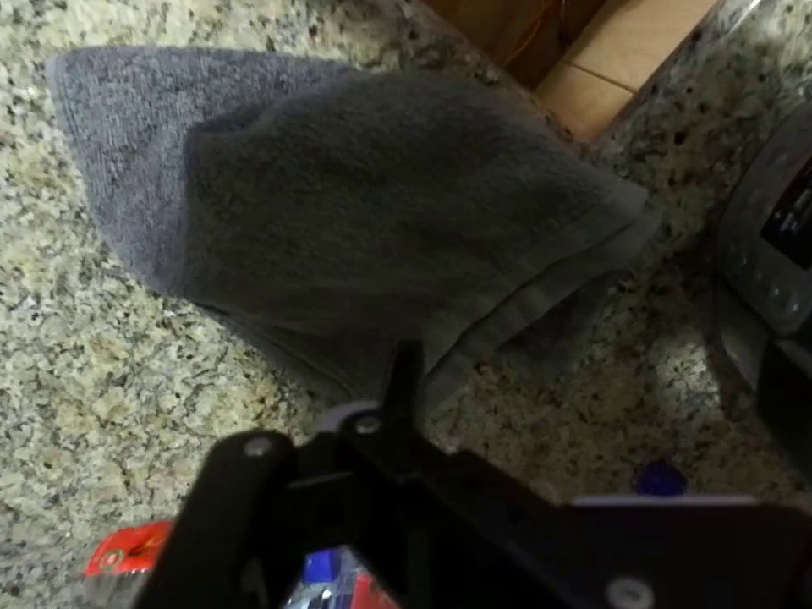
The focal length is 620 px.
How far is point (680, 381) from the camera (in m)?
0.440
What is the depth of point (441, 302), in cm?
38.4
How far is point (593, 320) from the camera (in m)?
0.406
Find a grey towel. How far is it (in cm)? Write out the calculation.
Location: (375, 204)
Endpoints: (92, 208), (638, 254)
Span in the image = √((638 − 92)² + (254 − 208)²) = 548 px
Actual span ≈ 29.9 cm
Distance = focal length × actual span / span in the image = 620 × 29.9 / 548 = 33.8 cm
